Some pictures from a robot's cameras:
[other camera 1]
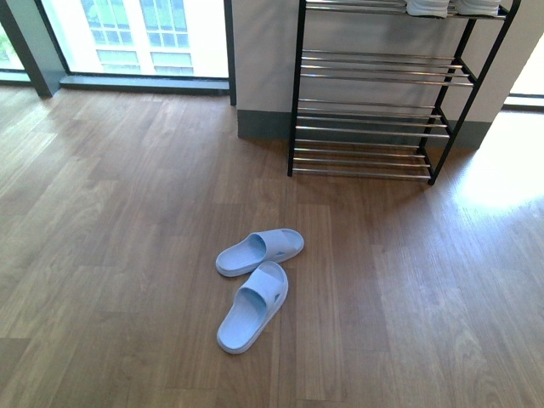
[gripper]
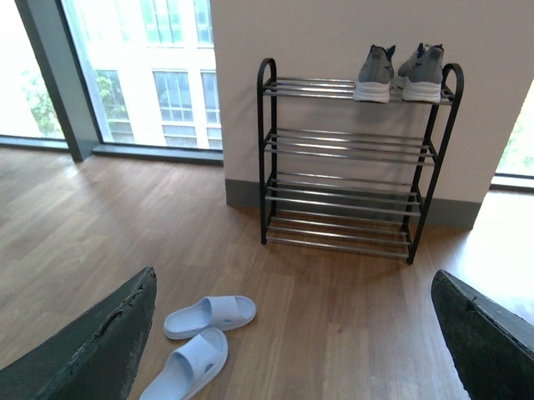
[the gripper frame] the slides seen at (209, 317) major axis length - 9 inches
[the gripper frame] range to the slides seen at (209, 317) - 32 inches
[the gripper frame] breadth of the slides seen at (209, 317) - 3 inches
